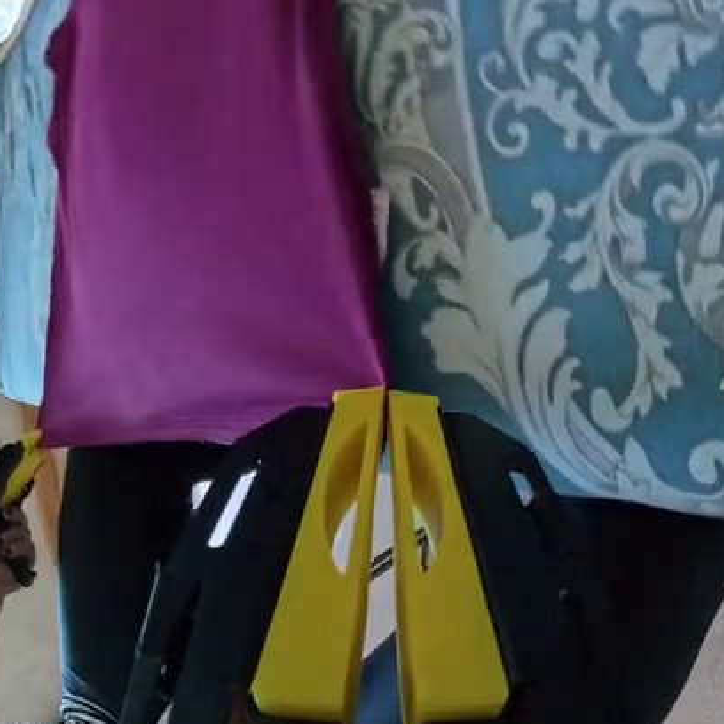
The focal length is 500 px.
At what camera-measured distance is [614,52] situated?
0.23m

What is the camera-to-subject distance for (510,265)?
28.4 centimetres

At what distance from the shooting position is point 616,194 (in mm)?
240

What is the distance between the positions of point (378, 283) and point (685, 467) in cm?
22.8

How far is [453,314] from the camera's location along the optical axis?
0.31 m

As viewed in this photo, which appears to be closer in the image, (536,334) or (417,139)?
(536,334)

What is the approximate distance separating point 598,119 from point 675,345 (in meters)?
0.13

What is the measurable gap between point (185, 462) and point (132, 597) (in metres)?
0.24

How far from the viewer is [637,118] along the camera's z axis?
230 millimetres

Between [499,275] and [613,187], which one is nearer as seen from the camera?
[613,187]

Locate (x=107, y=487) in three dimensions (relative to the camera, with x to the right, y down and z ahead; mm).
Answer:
(-426, 199, 751)

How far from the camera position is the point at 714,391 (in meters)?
0.21

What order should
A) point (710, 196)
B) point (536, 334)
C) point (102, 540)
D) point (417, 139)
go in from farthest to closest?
point (102, 540) → point (417, 139) → point (536, 334) → point (710, 196)

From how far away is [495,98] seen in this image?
0.939 ft

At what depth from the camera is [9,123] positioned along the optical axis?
1.32 metres

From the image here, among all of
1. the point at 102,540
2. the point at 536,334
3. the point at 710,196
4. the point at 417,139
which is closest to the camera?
the point at 710,196

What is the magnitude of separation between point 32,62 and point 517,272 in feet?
5.16

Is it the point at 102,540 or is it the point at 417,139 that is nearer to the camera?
the point at 417,139

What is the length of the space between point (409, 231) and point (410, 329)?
0.221 feet

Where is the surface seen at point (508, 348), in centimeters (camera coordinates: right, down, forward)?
(8.5, -0.9, 28.4)

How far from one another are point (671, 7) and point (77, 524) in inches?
37.29

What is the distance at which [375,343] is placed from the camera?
1.089ft

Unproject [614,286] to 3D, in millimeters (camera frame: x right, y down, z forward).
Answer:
(132, -42, 241)
